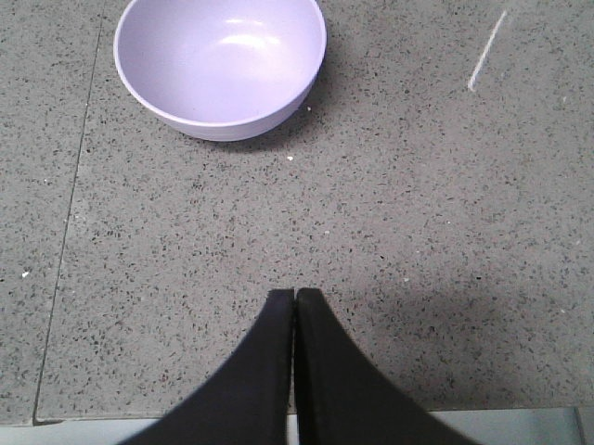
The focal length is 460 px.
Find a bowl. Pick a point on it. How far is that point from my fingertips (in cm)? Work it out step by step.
Where the fingertips would meet: pixel (296, 322), depth ~ 12.0 cm
Bowl: pixel (220, 64), depth ~ 34.3 cm
Ahead = object depth - fingertip depth = 34.3 - 12.0 = 22.3 cm
Right of the fingertips ~ -5.6 cm
Down from the fingertips ~ -13.7 cm
Distance = sqrt(ahead**2 + right**2 + down**2) = sqrt(22.3**2 + (-5.6)**2 + (-13.7)**2) = 26.8 cm
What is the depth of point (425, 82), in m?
0.347
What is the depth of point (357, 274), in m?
0.290
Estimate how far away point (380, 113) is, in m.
0.336
